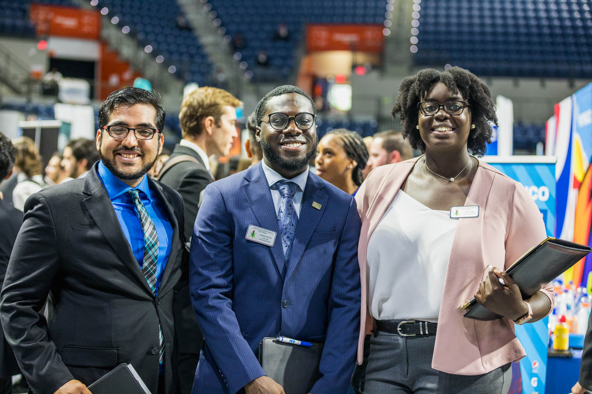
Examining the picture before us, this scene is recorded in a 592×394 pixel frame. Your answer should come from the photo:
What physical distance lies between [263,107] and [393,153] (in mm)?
2229

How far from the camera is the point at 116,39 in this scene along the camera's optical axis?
1630 cm

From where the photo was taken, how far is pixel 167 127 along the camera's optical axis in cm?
1322

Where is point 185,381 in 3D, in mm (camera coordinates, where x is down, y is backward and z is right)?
(734, -2137, -438)

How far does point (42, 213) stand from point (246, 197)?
0.67 metres

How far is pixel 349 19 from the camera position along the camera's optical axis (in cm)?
1634

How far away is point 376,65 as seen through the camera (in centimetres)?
1631

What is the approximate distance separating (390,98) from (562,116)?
335 inches

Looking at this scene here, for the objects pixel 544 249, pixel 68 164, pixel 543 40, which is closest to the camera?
pixel 544 249

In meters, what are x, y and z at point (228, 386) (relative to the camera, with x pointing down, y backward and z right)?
(0.64, -1.80, -0.22)

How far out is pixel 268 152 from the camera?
1.98m

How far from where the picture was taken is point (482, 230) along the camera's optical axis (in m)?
1.85

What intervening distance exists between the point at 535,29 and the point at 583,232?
41.2 ft

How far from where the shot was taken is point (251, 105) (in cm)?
1259

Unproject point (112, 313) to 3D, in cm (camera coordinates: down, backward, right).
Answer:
(39, -179, -61)

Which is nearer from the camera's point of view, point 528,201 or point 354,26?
point 528,201

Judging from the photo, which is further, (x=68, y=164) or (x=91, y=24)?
(x=91, y=24)

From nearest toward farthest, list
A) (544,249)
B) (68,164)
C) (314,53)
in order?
(544,249) → (68,164) → (314,53)

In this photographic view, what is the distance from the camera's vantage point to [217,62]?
50.5 ft

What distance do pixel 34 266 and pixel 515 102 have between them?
43.3ft

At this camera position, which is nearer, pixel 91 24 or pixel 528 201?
pixel 528 201

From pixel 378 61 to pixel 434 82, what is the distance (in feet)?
50.7

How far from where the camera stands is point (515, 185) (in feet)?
6.29
